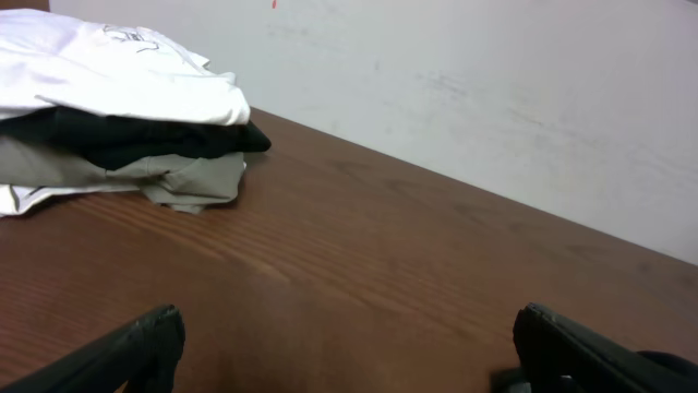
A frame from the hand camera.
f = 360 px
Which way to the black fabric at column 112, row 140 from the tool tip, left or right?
left
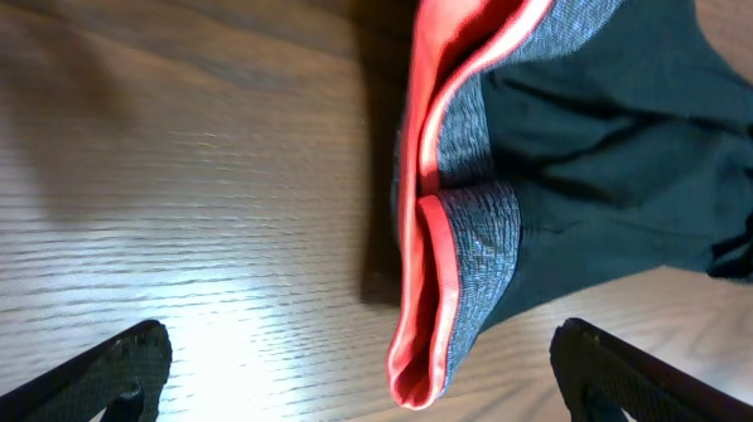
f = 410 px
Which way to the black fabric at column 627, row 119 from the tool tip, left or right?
right
